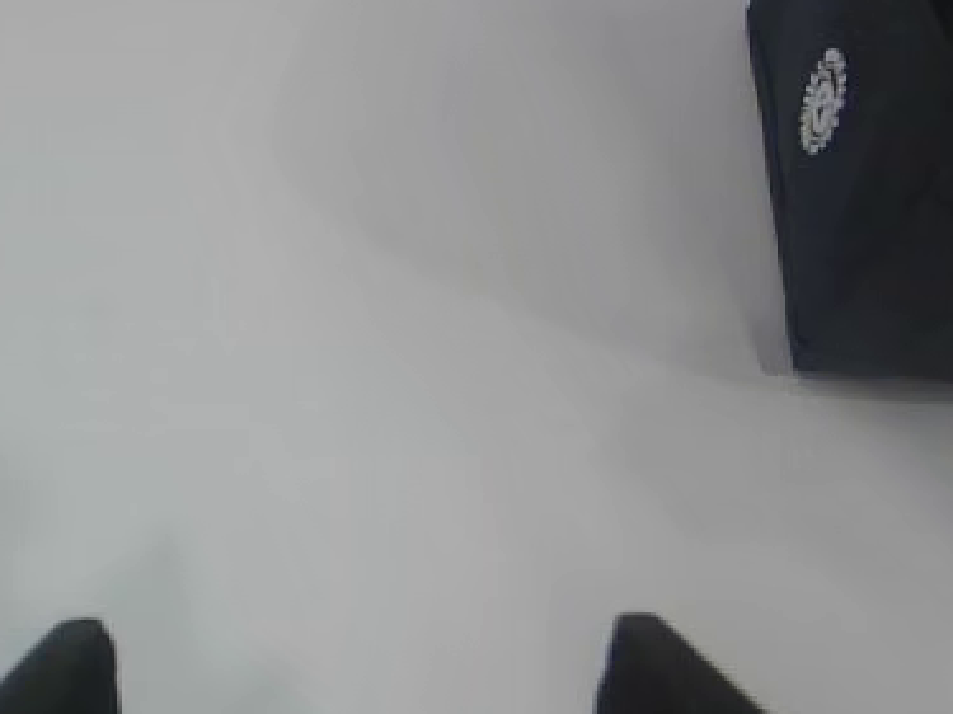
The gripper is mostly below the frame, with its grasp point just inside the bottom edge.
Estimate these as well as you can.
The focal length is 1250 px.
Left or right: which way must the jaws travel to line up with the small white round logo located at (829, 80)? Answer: Hmm, right.
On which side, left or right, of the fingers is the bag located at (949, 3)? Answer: Right, no doubt.
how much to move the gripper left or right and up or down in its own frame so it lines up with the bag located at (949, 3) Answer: You'd move 17.1 cm right and 4.3 cm up.
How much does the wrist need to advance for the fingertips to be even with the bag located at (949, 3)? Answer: I'd say 27.0 cm.
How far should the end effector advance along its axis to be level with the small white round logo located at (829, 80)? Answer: Close to 33.8 cm.
